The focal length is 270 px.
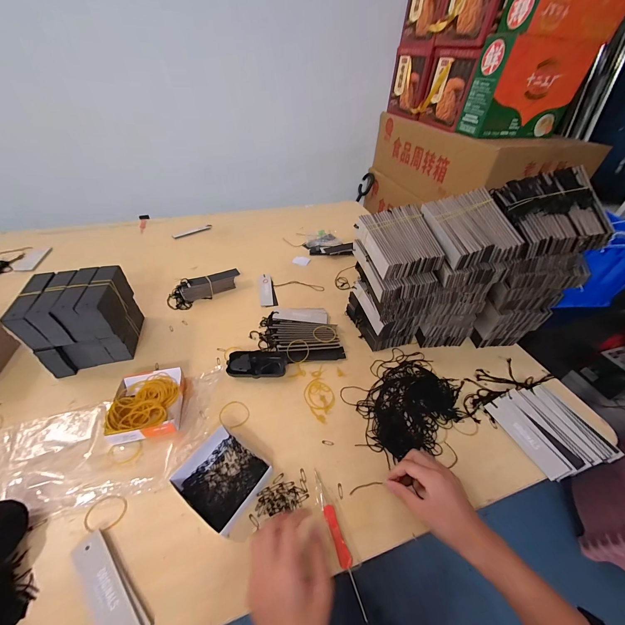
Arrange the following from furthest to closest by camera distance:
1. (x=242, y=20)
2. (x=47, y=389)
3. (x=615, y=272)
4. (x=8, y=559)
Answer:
(x=242, y=20), (x=615, y=272), (x=47, y=389), (x=8, y=559)

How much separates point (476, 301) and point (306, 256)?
489 millimetres

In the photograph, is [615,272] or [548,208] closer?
[548,208]

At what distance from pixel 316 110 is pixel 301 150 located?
0.602 ft

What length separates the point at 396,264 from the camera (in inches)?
15.71

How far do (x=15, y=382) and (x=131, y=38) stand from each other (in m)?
1.14

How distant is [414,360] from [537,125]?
1.11 metres

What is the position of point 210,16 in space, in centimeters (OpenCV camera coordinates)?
(-37.4, -108.7, 99.1)

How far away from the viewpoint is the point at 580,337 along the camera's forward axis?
1158 mm

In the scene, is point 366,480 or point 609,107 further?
point 609,107

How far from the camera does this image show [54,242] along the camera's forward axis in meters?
0.84

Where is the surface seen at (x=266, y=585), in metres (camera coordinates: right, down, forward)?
(-0.048, 0.283, 0.280)

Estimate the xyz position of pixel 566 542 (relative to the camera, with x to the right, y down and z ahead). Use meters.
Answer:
(0.848, 0.768, 0.901)

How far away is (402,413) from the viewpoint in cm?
47.0

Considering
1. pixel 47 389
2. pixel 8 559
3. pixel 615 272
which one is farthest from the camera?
pixel 615 272

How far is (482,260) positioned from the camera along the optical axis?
15.74 inches

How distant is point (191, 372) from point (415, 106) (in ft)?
4.54

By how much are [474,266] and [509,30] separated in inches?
37.39

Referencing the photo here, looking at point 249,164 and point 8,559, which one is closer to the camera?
point 8,559

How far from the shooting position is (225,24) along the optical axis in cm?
102.2

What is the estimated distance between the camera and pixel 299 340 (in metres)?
0.56

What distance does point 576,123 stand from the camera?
1.10 metres

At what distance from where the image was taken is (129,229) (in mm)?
913
